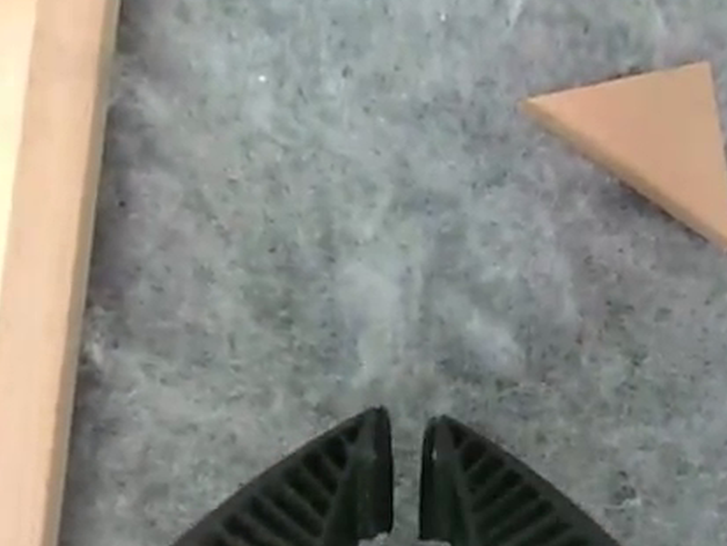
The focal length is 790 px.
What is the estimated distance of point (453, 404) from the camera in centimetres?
13.9

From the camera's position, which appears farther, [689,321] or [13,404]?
[689,321]

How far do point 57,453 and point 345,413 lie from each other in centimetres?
4.5

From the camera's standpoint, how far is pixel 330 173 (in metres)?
0.142

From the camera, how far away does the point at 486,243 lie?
0.469 ft

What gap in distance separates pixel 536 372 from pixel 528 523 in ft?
0.144

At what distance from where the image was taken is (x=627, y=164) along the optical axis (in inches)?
5.50

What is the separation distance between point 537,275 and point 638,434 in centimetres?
3.5

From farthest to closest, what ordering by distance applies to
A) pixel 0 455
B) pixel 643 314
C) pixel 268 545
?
1. pixel 643 314
2. pixel 0 455
3. pixel 268 545

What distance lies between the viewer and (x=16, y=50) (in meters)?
0.137

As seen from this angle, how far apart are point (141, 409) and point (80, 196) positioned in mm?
35

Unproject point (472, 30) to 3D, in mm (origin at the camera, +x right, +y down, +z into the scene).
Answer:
(20, -44, 147)

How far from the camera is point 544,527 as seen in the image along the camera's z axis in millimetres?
98

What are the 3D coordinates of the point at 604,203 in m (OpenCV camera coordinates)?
(0.045, -0.013, 0.146)

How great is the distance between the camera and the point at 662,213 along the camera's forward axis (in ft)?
0.482

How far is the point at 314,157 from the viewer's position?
0.466 ft

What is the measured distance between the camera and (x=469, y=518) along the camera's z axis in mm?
102

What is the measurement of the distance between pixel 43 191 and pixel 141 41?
3.2 centimetres

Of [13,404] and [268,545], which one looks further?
[13,404]

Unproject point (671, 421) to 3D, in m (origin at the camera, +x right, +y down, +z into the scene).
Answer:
(0.058, 0.028, 0.143)

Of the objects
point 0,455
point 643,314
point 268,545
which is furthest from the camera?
point 643,314
